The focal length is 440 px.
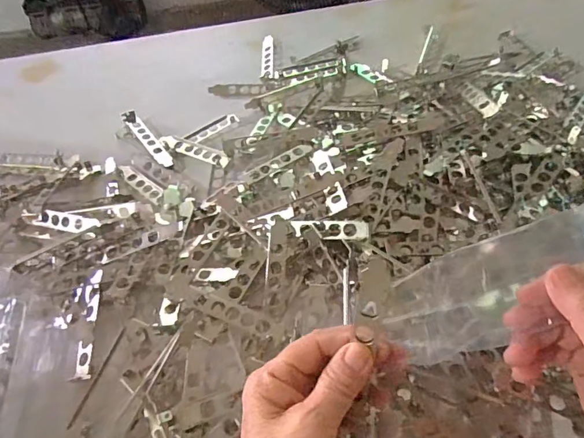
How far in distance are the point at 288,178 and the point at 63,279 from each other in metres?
0.271

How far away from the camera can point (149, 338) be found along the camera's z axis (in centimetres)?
41.3

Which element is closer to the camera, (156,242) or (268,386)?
(268,386)

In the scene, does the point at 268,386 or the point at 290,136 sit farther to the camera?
the point at 290,136

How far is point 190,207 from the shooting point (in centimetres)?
49.8

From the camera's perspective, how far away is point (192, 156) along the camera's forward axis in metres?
0.565

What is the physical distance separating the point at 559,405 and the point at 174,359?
1.058 feet

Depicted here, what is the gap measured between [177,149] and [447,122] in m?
0.344

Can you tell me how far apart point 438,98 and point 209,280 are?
0.390 meters

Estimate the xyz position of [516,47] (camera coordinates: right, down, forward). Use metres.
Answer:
(0.334, -0.256, 0.652)

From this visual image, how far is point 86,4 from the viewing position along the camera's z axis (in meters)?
2.463

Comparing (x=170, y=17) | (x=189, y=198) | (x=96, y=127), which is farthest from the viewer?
(x=170, y=17)

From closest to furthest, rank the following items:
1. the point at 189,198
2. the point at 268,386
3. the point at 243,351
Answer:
1. the point at 268,386
2. the point at 243,351
3. the point at 189,198

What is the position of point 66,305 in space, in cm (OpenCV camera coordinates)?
(-22.7, 8.8, 44.1)

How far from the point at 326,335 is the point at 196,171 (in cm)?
33.3

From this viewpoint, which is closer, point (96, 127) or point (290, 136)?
point (290, 136)

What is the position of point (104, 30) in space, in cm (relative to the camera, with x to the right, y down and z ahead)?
(-108.8, -109.8, 255.1)

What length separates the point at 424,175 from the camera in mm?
475

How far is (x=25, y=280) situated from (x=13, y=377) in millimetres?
121

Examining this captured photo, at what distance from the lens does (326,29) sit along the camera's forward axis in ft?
2.431

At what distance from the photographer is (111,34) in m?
2.547

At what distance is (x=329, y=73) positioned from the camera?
0.646 m

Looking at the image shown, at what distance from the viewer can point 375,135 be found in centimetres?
53.0
